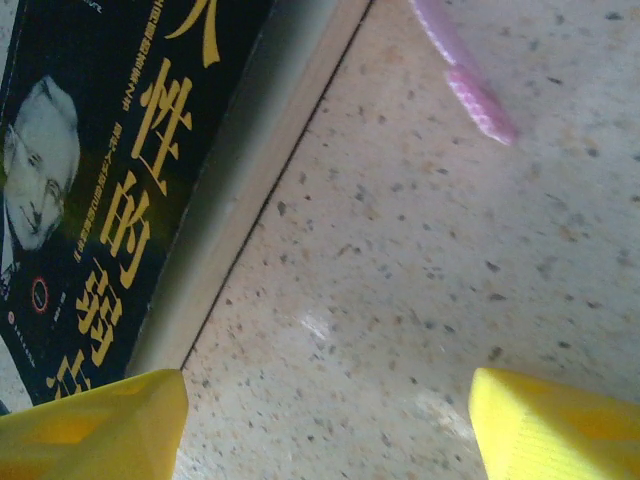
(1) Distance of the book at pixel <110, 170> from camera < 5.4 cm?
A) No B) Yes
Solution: A)
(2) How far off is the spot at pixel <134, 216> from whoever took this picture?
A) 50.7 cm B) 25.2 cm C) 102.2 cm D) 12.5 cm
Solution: D)
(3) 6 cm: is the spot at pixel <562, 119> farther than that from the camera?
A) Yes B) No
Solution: A)
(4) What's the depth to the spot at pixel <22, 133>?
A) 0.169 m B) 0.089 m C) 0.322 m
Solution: A)
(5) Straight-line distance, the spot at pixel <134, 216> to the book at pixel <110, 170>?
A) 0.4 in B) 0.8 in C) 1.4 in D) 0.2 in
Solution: B)
